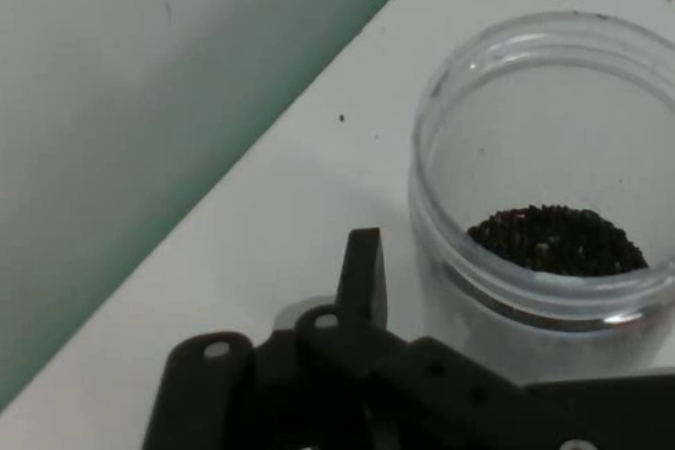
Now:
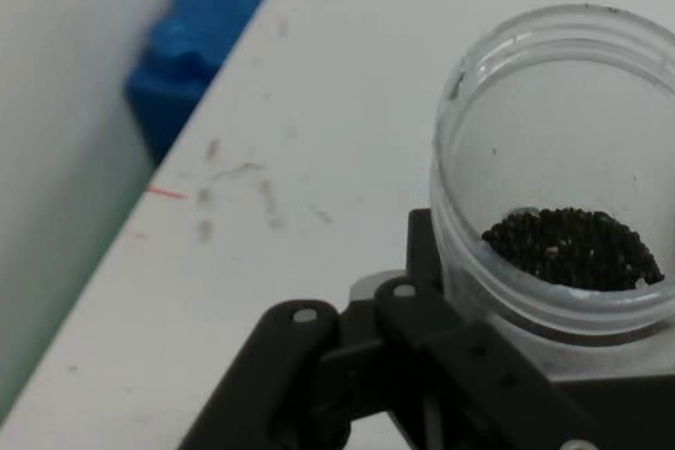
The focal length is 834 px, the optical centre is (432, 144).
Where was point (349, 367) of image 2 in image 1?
moved
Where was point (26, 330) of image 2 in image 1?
[268, 79]
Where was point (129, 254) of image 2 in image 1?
out of view
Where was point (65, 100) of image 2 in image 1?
out of view
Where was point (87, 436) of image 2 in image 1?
[347, 221]
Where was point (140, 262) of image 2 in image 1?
out of view
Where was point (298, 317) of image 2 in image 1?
on the gripper
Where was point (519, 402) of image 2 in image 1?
on the gripper
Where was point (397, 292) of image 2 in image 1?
on the gripper
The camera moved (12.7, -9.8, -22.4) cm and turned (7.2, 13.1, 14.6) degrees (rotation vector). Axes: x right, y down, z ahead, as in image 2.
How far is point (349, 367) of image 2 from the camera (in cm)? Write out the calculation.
Same point in image 1: it moved, so can't triangulate
Depth ≈ 13.4 cm
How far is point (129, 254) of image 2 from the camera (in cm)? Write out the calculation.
Same point in image 1: out of view, so can't triangulate
Depth ≈ 63.8 cm
